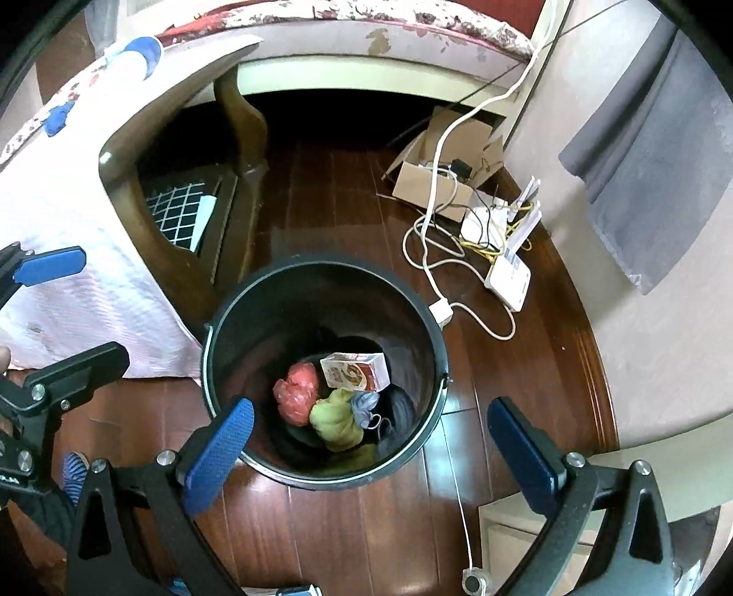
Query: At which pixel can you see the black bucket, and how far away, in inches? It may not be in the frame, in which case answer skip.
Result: (426, 330), 11.4 inches
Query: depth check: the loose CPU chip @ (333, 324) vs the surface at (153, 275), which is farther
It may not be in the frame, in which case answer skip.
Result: skip
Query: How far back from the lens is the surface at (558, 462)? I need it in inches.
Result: approx. 2.4 inches
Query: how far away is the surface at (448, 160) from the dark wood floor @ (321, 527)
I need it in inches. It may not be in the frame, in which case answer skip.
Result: approx. 39.6 inches
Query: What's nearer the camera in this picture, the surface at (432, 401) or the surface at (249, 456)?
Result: the surface at (249, 456)
